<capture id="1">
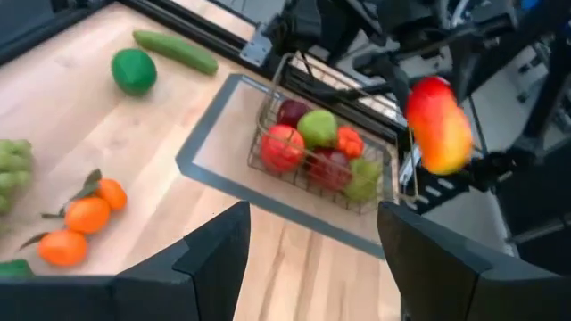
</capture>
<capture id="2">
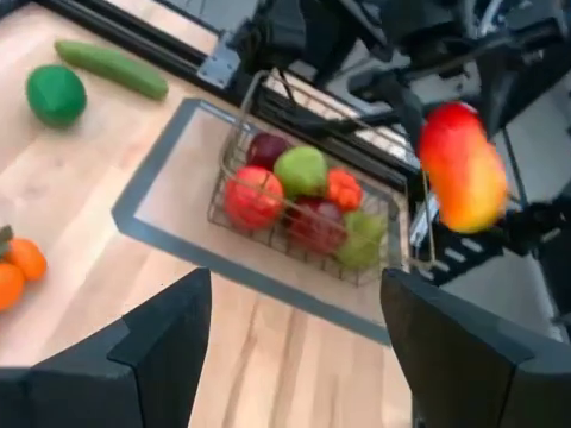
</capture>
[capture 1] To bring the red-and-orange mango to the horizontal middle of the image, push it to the left.
